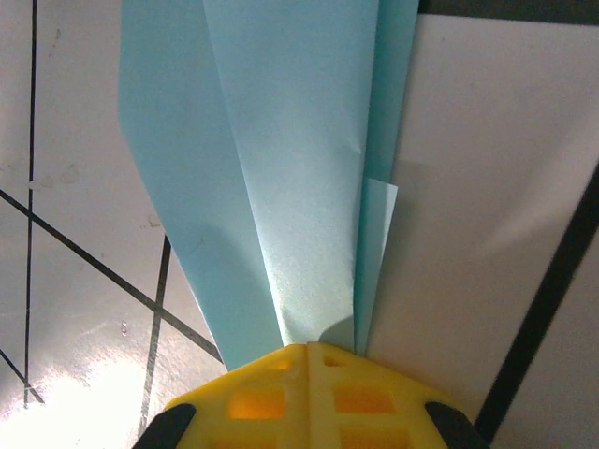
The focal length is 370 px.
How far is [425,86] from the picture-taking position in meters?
0.072

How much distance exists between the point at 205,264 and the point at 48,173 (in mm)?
103

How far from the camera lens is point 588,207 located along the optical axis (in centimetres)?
6.0

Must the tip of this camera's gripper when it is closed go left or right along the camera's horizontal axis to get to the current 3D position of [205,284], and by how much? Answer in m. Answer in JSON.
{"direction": "left", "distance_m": 0.030}

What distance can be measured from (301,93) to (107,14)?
0.090m

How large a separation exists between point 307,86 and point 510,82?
0.039 metres

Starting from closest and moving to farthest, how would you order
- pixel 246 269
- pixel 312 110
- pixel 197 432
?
pixel 197 432 < pixel 312 110 < pixel 246 269

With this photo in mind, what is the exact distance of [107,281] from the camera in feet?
0.475

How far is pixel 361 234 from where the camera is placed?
0.080 m

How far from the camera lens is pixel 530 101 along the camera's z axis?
6.3 cm

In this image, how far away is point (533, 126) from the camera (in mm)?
63

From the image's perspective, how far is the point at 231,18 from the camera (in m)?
0.087

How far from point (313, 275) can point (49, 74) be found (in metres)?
0.144

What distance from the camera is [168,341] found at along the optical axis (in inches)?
5.02

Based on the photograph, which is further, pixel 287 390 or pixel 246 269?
pixel 246 269

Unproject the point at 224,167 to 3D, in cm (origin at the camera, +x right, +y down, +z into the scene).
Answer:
(-2.0, -1.6, 10.0)

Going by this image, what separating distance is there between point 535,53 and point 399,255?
4.4 centimetres

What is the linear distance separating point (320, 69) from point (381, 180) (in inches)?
1.04

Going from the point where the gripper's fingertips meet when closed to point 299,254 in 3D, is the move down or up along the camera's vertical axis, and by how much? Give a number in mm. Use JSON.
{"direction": "up", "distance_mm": 28}

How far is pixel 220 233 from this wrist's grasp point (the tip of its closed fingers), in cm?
4.2

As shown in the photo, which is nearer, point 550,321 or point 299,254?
point 550,321

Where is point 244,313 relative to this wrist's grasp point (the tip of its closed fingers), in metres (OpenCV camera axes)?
(-0.017, -0.011, 0.010)

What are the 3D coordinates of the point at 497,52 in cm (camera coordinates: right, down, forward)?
(3.5, -3.1, 6.5)

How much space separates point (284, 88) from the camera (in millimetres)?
82

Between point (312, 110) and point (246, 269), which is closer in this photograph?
point (312, 110)

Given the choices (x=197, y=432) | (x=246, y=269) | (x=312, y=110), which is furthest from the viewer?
(x=246, y=269)

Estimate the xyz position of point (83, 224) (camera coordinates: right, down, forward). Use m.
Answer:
(-0.088, -0.001, 0.149)
